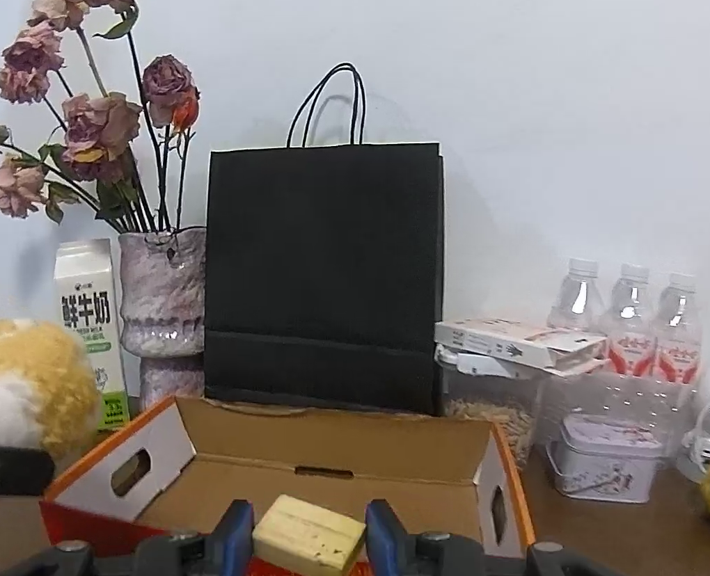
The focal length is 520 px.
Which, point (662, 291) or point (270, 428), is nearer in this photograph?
point (270, 428)

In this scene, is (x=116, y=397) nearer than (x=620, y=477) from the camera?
No

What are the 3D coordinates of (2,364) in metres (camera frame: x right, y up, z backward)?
(-0.143, -0.025, -0.174)

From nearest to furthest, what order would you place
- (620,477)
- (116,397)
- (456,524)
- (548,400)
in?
(456,524), (620,477), (548,400), (116,397)

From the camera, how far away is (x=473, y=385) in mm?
507

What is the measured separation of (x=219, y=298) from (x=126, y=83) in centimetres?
39.5

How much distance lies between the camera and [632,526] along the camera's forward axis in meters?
0.40

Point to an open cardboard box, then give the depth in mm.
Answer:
[344,452], 488 mm

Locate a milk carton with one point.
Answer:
(90,334)

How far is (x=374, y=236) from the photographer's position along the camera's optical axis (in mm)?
503

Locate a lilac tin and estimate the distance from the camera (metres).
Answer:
(608,456), 0.442 metres

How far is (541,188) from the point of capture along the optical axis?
567mm

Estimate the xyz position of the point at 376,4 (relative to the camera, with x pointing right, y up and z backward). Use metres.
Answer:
(0.034, 0.361, -0.582)

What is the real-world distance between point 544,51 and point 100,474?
2.094 ft

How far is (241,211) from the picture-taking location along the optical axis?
54.2 centimetres

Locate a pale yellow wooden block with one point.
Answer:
(308, 536)

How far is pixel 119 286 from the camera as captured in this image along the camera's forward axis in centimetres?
58.4

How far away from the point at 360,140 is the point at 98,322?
37.9 centimetres

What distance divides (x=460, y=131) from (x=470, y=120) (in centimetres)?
1.9

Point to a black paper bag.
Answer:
(325, 277)

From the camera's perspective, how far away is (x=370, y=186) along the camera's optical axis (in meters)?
0.50

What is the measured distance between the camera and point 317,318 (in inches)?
20.87
